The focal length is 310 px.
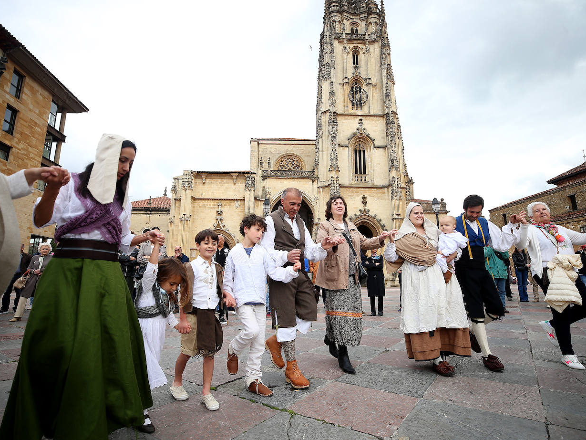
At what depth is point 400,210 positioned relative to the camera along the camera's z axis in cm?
2359

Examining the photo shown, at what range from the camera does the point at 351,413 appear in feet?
7.50

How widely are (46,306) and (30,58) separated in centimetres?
2026

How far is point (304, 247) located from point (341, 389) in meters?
1.39

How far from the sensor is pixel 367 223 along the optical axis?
2426 centimetres

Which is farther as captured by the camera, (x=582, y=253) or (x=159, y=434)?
(x=582, y=253)

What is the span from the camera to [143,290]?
8.54 feet

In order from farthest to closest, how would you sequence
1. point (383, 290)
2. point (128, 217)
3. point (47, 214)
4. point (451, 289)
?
1. point (383, 290)
2. point (451, 289)
3. point (128, 217)
4. point (47, 214)

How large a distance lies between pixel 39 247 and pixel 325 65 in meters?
24.8

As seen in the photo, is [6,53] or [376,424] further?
[6,53]

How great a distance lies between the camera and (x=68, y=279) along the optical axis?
5.74 ft

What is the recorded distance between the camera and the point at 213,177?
25.3 metres

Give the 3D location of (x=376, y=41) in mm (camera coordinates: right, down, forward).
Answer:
(7581, -16015, 27611)

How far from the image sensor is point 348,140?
25483 mm

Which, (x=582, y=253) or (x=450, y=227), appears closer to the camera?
(x=450, y=227)

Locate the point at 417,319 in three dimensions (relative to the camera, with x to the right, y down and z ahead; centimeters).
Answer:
(136, 108, 331)

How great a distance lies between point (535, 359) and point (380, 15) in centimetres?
3299

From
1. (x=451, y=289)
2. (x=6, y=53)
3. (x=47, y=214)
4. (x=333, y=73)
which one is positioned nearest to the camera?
(x=47, y=214)

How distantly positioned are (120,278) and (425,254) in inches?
117

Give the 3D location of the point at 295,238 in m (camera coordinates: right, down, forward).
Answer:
(0.03, 0.19, 3.26)

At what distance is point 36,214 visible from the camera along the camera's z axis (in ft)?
5.81

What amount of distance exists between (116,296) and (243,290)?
1150mm

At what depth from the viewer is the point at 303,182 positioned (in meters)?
24.8
